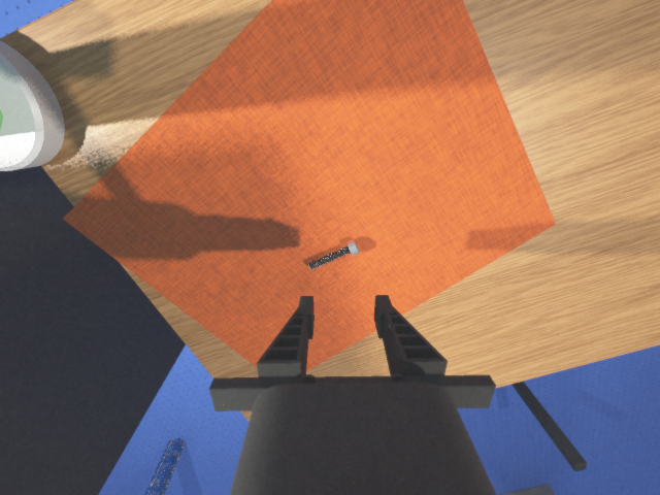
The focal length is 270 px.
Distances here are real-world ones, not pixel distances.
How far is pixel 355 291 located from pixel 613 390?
7.689ft

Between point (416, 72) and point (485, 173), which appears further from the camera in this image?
point (485, 173)

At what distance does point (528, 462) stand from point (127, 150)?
290.2 centimetres

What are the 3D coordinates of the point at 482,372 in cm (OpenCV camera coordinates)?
(19.6, 16.1, 34.9)

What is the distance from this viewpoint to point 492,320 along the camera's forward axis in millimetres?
312

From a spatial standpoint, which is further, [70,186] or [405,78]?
[70,186]

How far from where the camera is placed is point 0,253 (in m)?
0.427

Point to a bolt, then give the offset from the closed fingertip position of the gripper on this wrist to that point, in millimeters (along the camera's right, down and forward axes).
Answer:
(336, 255), offset (-2, -29, 90)

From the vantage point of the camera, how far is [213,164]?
0.225 meters

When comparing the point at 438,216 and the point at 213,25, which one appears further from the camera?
the point at 438,216

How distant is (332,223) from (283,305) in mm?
107

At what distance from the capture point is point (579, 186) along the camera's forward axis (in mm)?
247

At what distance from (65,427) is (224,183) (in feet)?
1.699

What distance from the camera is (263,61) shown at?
0.644 ft

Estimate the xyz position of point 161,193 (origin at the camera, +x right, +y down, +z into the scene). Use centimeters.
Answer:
(-14.5, -4.7, 23.4)

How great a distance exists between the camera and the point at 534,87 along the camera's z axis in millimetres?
211

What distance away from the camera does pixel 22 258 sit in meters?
0.452

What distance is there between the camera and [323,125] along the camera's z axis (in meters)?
0.216
